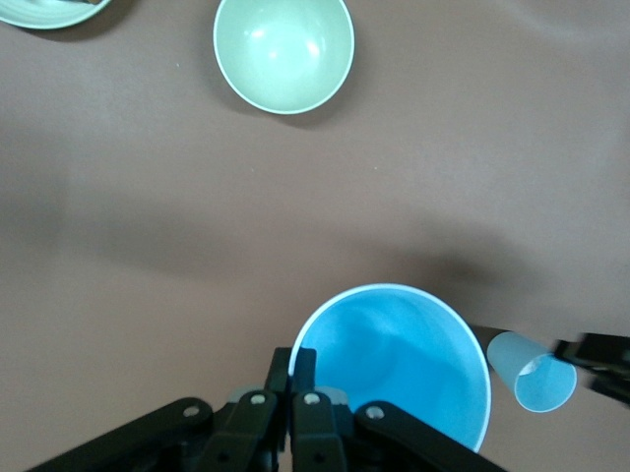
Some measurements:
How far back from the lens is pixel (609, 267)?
51.2 centimetres.
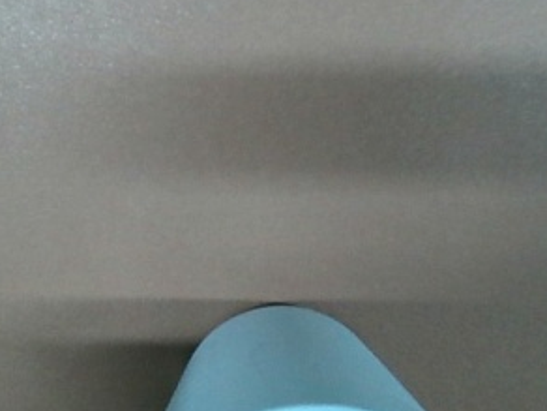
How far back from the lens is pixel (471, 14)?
19.8 centimetres.
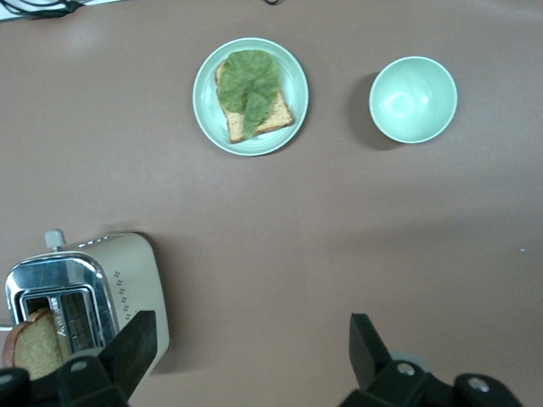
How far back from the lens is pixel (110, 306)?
46.2 centimetres.
